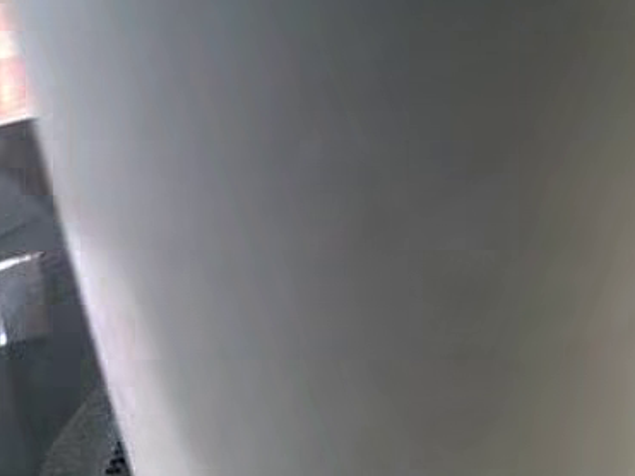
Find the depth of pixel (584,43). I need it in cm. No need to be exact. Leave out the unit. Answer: 4
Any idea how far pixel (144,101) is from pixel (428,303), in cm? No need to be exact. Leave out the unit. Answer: 2
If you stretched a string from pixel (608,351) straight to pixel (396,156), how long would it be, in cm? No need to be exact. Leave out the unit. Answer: 2
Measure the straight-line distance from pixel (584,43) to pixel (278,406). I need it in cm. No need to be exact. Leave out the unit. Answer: 3
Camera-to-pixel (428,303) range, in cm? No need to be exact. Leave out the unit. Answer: 5
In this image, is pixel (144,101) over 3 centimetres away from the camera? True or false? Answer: true
